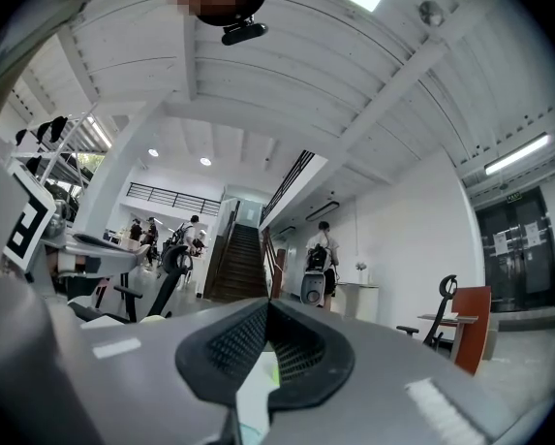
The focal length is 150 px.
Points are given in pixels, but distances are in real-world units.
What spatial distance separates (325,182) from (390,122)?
1.558 metres

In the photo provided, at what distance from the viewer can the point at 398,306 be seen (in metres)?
1.496

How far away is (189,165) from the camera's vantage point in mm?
6588

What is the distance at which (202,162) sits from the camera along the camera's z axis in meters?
6.229

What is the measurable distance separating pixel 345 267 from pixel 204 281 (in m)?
2.792

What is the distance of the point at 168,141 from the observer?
516.8cm

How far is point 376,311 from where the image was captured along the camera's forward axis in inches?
63.75

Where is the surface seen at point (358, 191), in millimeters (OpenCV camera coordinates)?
(1688, -648, 2783)

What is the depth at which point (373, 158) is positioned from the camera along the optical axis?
1.910 m

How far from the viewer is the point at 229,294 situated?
2.756m

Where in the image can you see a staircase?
[238,265]

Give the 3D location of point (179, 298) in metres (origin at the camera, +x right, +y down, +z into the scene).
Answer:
(-1.692, 1.308, 2.042)

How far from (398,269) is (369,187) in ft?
5.309

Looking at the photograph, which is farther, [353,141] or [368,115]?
[353,141]

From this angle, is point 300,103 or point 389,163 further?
point 389,163

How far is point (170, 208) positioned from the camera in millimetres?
5744

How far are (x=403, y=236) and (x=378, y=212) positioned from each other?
0.662 meters

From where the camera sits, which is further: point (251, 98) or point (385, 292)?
point (385, 292)
